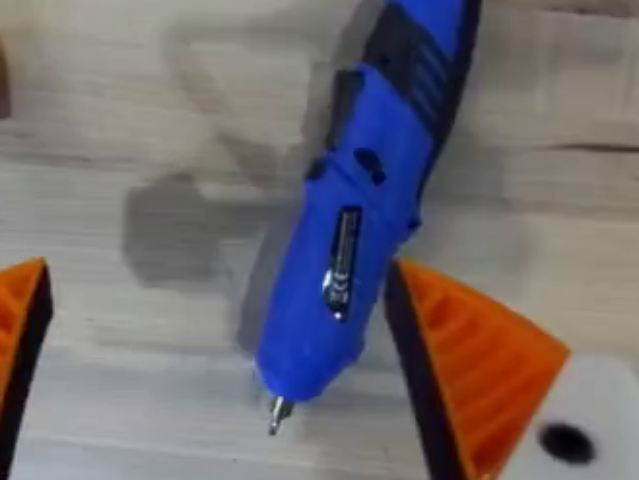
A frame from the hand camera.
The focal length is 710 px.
the spot at pixel <55, 445> z distance from camera = 36.1 centimeters
the spot at pixel <484, 249> to the spot at pixel <98, 47> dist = 20.8 centimeters
the spot at pixel <94, 148> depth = 33.1 centimeters
the spot at pixel <484, 249> depth (from camera) = 36.1 centimeters
distance from camera to the spot at pixel <208, 187> = 34.0 centimeters
